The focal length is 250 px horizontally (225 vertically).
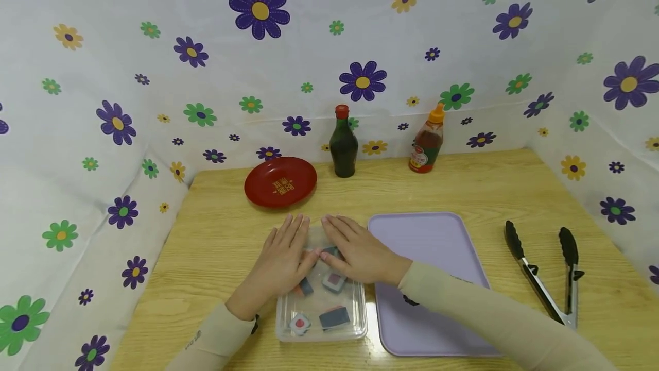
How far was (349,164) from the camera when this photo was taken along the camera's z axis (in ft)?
2.217

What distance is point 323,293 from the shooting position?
50.5cm

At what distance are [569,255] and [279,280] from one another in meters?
0.569

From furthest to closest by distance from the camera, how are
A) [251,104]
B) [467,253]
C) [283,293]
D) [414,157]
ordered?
[414,157] > [251,104] > [467,253] > [283,293]

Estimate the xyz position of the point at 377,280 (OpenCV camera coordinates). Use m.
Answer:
(0.083, 0.176, 0.423)

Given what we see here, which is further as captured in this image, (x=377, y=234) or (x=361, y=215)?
(x=361, y=215)

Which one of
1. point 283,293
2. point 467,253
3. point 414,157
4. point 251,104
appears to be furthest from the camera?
point 414,157

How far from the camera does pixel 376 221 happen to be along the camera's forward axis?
0.585 metres

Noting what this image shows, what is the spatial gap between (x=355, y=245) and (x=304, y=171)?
32.7cm

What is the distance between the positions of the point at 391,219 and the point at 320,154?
0.950 ft

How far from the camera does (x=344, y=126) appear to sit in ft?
1.932

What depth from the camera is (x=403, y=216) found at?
1.906 ft

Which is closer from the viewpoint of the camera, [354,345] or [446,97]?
[354,345]

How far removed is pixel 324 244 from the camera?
601mm

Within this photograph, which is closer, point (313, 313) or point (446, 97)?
point (313, 313)

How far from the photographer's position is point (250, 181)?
71.4cm

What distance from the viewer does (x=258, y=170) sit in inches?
28.67

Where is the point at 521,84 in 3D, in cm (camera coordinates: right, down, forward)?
(40.5, -23.6, 53.2)

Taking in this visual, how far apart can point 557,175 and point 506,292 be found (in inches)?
14.92

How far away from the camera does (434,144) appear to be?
618mm

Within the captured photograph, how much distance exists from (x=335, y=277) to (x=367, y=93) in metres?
0.438

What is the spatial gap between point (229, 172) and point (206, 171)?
0.241ft

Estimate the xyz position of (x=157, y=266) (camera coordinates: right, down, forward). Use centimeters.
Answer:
(-39.4, 20.6, 58.3)
